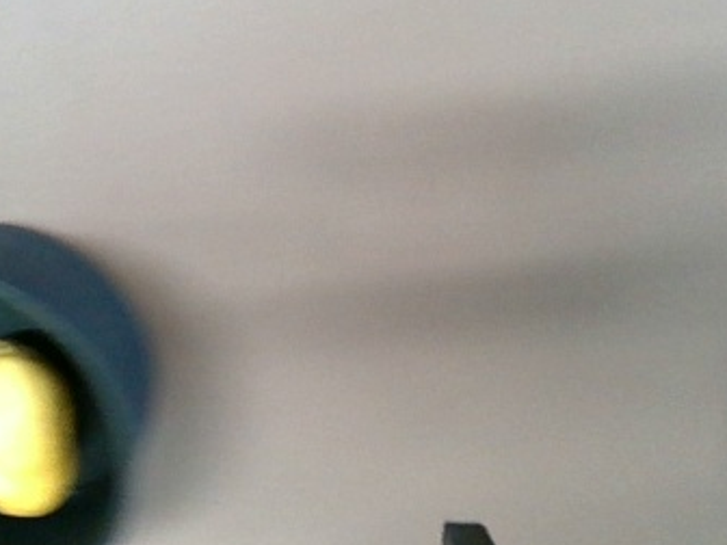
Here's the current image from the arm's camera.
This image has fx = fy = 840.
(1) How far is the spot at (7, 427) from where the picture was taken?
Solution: Roughly 36.4 cm.
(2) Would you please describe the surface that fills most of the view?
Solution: A plain, pale greyish surface
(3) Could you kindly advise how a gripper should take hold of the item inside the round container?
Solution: Reach in from above and grip gently.
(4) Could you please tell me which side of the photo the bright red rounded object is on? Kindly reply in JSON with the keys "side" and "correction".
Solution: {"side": "left", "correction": "The rounded object is yellow, not bright red."}
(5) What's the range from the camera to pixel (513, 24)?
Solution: Close to 37.3 cm.
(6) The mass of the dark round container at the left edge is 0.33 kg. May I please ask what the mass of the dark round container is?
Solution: The dark round container has a mass of 0.33 kg.
